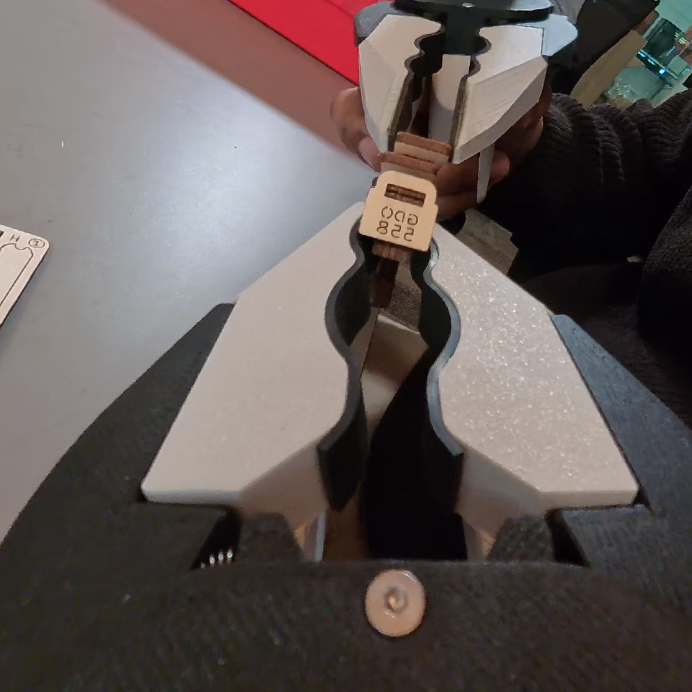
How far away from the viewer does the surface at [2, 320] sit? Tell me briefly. The camera is 170 mm from the surface at [2, 320].
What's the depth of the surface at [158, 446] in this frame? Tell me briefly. The camera is 77 mm from the surface at [158, 446].
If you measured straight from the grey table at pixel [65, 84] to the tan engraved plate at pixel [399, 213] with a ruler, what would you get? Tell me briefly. They're about 234 mm apart.
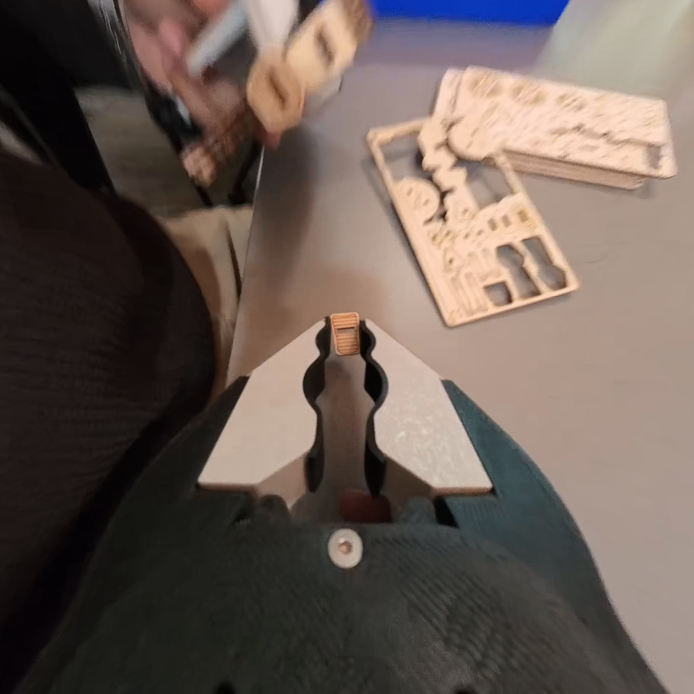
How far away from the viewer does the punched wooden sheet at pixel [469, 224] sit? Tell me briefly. The camera is 201 mm from the punched wooden sheet at pixel [469, 224].
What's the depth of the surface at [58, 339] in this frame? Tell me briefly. The camera is 137 mm from the surface at [58, 339].
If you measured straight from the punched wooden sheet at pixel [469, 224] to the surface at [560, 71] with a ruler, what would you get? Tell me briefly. They're about 232 mm apart.
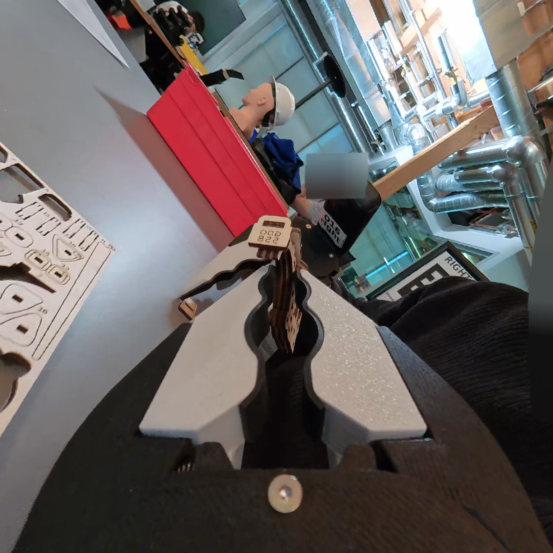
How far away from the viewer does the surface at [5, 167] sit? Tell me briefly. The camera is 162 mm from the surface at [5, 167].
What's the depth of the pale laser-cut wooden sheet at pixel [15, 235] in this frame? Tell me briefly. The camera is 140 mm from the pale laser-cut wooden sheet at pixel [15, 235].
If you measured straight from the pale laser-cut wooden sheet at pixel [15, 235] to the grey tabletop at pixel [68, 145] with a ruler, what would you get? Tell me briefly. They're about 137 mm apart.
